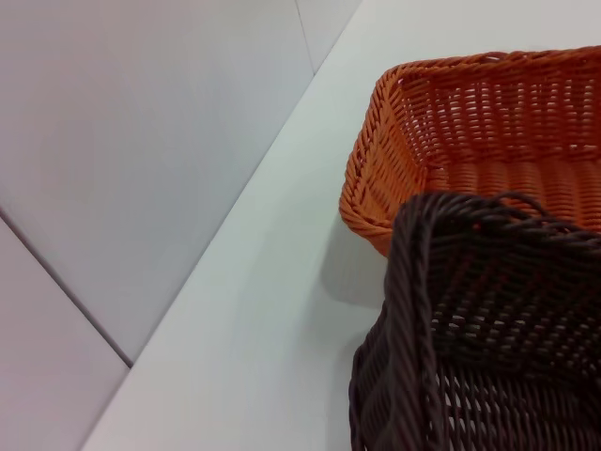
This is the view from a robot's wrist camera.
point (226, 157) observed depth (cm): 56.4
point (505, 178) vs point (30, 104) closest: point (30, 104)
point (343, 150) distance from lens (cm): 61.2
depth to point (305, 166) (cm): 60.9
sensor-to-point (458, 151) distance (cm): 55.8
